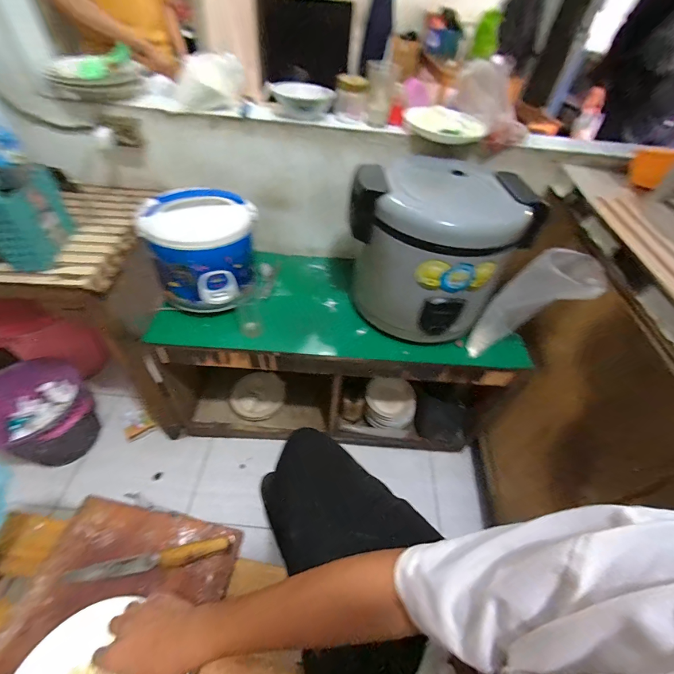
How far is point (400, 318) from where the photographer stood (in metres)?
0.862

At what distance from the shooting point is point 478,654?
260 mm

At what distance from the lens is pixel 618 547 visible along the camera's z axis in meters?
0.196

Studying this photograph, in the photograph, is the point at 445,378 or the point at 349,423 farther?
the point at 349,423

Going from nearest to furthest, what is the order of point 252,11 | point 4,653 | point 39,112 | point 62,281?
point 4,653, point 62,281, point 39,112, point 252,11

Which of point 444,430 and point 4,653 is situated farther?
point 444,430

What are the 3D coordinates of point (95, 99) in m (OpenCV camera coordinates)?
(-0.571, -0.562, 0.786)

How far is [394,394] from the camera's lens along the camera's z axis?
1.092 meters

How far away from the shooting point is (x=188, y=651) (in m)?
0.350

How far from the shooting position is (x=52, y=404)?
1115 mm

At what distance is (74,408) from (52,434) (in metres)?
0.089

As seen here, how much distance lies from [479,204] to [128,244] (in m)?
0.848

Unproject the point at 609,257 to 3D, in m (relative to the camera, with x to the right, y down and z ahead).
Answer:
(0.567, -0.165, 0.691)

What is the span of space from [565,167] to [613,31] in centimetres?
169.3

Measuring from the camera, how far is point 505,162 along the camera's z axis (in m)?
0.857

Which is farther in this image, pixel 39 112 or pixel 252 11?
pixel 252 11

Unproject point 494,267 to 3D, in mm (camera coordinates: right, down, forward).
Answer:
(336, -149, 713)

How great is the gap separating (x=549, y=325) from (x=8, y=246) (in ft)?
3.795

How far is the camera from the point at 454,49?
2.190 metres

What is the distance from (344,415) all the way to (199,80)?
1005 millimetres

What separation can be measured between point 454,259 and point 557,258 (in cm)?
21.6

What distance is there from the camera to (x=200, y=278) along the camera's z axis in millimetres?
796

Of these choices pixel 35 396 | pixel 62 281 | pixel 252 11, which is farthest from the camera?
pixel 252 11
